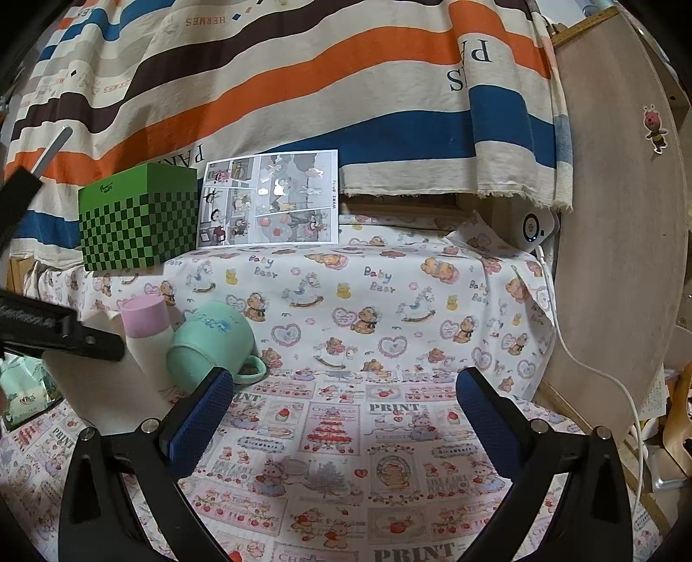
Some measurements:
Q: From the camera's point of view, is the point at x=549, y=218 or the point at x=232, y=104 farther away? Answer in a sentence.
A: Comparing the point at x=232, y=104 with the point at x=549, y=218, the object at greater depth is the point at x=232, y=104.
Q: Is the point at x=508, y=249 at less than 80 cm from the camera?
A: Yes
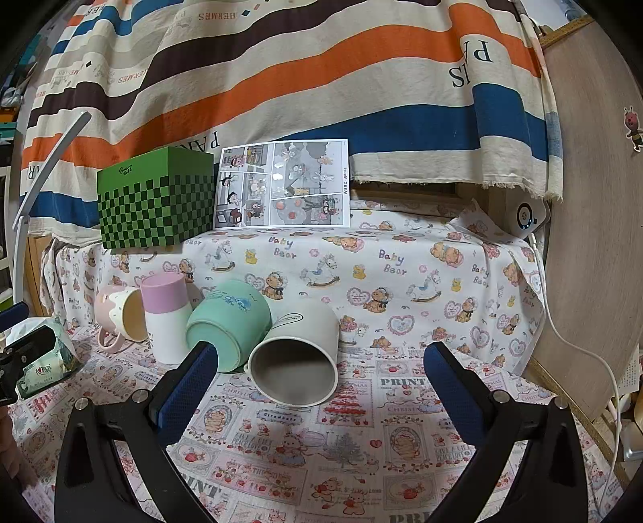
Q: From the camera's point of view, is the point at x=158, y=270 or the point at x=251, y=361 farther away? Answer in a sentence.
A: Comparing the point at x=251, y=361 with the point at x=158, y=270, the object at greater depth is the point at x=158, y=270.
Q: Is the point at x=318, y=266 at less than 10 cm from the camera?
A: No
